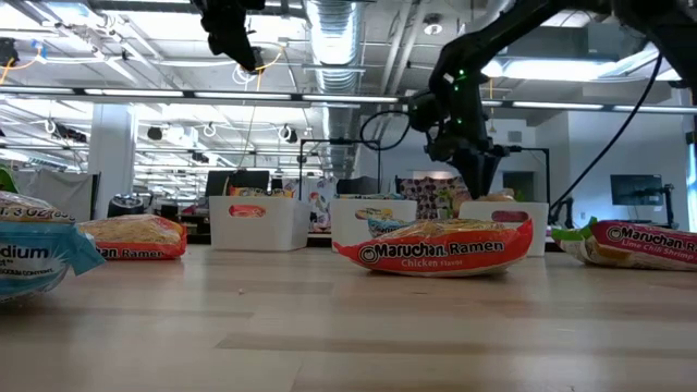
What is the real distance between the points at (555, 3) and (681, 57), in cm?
18.7
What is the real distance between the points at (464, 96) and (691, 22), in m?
0.283
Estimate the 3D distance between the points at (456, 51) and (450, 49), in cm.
1.3
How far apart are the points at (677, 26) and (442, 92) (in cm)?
31.5
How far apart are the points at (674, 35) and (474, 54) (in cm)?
25.4
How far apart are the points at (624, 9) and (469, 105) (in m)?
0.228
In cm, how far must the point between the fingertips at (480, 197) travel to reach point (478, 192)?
2.4
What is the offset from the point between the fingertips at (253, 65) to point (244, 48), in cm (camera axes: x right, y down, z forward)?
-0.7, -1.9, -2.4
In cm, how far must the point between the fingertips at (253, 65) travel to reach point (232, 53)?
4.1
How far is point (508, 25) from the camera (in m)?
0.573
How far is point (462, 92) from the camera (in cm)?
61.1
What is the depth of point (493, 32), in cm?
58.8
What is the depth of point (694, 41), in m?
0.419
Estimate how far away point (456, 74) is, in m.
0.636
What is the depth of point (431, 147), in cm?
57.8
